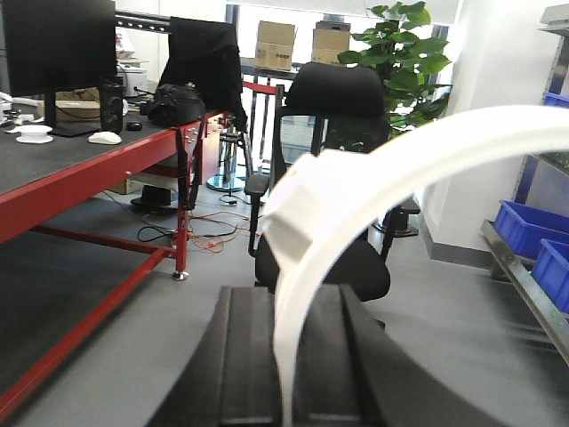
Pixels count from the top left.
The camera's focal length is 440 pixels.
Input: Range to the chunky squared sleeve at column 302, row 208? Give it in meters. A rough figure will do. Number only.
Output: 0.09
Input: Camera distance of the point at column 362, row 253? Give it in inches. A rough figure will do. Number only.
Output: 69
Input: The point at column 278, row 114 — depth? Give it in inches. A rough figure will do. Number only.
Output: 73
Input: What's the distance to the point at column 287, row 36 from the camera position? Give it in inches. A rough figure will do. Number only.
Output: 113
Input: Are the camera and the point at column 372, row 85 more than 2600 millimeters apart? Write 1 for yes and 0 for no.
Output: 0
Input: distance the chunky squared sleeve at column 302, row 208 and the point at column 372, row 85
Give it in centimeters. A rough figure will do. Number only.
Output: 179
